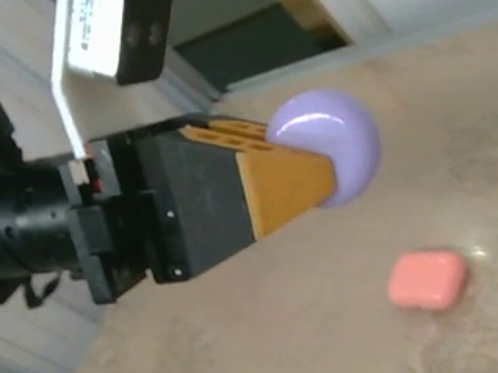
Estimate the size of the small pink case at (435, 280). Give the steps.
Real span ≈ 5.7 cm
Opposite edges: (390, 280), (464, 280)
Apparent span = 464 − 390 = 74 px
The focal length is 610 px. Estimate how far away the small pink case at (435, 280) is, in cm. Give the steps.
Distance = focal length × real span ÷ apparent span = 610 × 5.7 ÷ 74 = 47.0 cm
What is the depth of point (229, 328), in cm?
60.1
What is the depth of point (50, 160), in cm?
27.8
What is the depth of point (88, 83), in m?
0.254
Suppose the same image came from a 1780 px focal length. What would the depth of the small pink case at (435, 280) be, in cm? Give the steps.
Distance = focal length × real span ÷ apparent span = 1780 × 5.7 ÷ 74 = 137.1 cm
